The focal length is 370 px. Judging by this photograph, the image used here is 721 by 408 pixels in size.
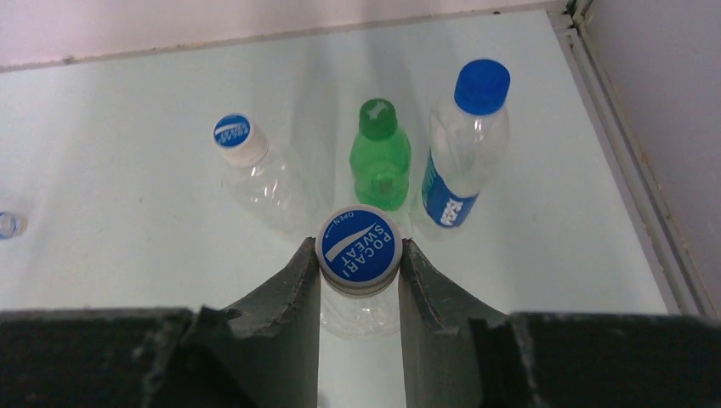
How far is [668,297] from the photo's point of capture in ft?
1.263

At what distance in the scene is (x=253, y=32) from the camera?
563mm

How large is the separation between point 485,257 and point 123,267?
0.415 metres

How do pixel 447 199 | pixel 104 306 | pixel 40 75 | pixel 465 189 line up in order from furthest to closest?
pixel 40 75
pixel 104 306
pixel 447 199
pixel 465 189

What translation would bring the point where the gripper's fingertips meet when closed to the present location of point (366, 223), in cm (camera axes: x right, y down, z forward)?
(0.2, -1.1, -2.5)

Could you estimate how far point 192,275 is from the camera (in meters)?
0.415

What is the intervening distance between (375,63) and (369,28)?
0.242ft

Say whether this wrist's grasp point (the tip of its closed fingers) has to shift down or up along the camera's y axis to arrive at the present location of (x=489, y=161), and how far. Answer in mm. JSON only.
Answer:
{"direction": "up", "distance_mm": 46}

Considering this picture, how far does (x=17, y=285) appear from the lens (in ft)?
1.385

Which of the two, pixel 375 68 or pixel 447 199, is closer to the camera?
pixel 447 199

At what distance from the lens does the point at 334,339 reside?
378 millimetres

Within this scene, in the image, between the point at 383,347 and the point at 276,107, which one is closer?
the point at 383,347

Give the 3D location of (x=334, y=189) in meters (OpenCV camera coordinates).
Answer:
(-0.035, -0.018, 0.447)

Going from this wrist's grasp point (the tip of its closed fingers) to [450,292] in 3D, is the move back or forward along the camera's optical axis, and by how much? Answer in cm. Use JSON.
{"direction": "back", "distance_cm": 5.8}

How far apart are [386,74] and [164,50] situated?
1.163 feet

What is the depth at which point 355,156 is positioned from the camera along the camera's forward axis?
13.04 inches

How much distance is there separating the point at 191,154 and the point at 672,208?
609mm

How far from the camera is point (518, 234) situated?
1.349 feet

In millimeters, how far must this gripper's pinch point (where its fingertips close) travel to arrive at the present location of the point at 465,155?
129

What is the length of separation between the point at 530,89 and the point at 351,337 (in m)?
0.394

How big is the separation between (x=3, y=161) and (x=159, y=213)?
25.4 centimetres

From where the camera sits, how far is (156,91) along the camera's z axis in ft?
1.738

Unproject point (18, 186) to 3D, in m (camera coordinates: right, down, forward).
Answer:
(-0.455, -0.023, 0.477)

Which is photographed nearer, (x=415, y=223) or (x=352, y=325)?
(x=352, y=325)

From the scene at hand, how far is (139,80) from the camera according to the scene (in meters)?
0.541

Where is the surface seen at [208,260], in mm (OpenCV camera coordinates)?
(-179, 65, 421)

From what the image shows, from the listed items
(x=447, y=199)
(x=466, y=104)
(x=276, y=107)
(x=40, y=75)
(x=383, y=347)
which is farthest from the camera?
(x=40, y=75)
